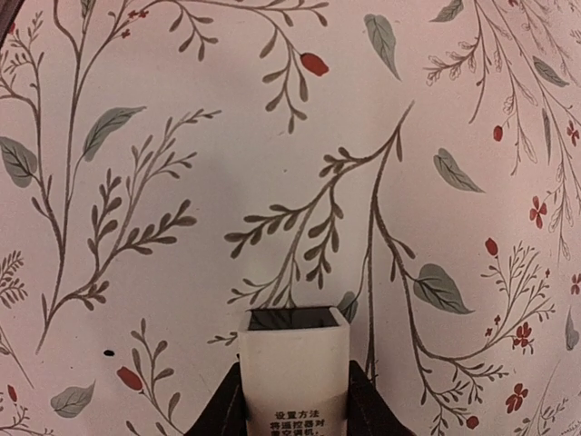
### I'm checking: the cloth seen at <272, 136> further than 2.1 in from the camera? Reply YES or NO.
YES

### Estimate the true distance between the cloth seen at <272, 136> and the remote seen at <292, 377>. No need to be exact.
3 in

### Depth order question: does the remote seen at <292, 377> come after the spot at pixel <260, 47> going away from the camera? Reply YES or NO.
NO

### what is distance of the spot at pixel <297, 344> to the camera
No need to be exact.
3 in

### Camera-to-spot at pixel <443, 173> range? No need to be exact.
4 in

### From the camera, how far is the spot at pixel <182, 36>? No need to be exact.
4 in

